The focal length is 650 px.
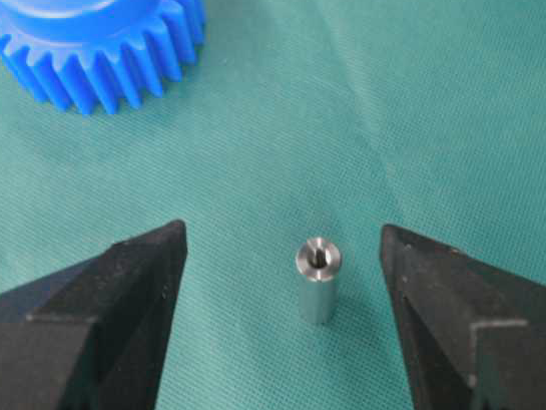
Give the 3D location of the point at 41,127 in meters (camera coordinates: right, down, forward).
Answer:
(-0.086, -0.029, 0.245)

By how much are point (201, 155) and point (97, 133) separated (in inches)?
1.59

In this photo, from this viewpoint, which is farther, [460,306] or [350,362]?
[350,362]

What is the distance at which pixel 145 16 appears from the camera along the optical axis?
224 mm

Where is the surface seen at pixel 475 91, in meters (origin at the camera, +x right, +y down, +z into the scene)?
(0.076, -0.042, 0.243)

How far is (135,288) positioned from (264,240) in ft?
0.361

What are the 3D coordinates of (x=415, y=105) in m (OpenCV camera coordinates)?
(0.053, -0.037, 0.241)

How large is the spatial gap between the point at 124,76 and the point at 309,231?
8.4cm

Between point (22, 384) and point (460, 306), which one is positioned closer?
point (22, 384)

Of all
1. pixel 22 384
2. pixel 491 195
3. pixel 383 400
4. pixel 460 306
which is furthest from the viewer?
pixel 491 195

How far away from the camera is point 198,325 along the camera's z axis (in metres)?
0.211

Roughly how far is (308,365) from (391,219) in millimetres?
58

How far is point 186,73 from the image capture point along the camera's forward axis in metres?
0.252

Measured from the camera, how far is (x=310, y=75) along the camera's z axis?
24.9 centimetres

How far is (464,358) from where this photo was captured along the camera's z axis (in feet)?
0.349

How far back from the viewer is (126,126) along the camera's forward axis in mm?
244

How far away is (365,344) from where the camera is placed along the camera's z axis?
0.676ft

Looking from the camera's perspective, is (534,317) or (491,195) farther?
(491,195)

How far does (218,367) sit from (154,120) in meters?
0.095

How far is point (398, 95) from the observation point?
0.799ft

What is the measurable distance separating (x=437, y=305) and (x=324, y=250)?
0.177 ft

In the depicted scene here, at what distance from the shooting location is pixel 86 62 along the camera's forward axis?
22.0cm

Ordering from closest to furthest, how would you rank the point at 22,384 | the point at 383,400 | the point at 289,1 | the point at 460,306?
the point at 22,384, the point at 460,306, the point at 383,400, the point at 289,1
